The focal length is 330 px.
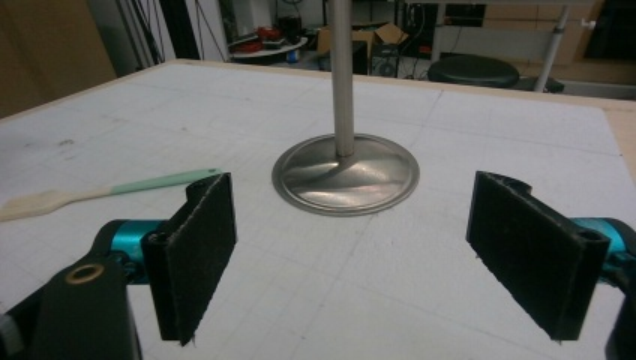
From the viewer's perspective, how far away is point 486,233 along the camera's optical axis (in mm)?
94

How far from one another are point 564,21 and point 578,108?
5.098ft

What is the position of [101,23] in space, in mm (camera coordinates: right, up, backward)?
(-1362, 989, -2030)

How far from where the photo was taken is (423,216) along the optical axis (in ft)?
0.880

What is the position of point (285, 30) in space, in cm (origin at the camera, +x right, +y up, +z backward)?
(-31.6, 148.2, -321.2)

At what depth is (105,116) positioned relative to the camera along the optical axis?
1.646 feet

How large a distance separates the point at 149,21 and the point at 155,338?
1.558m

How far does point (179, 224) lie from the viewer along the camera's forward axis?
0.238ft

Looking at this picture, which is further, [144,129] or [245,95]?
[245,95]

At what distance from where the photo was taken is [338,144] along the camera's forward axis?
12.45 inches

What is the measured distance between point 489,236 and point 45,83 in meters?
2.106

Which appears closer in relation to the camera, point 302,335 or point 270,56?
point 302,335

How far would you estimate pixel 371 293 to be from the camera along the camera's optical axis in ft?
0.698

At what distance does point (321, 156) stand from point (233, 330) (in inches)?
7.52

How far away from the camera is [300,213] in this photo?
0.282m

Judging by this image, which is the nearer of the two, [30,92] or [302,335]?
[302,335]

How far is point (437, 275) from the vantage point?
0.220m

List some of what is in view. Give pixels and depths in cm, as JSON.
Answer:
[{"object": "brush", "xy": [104, 192], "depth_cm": 32.7}]
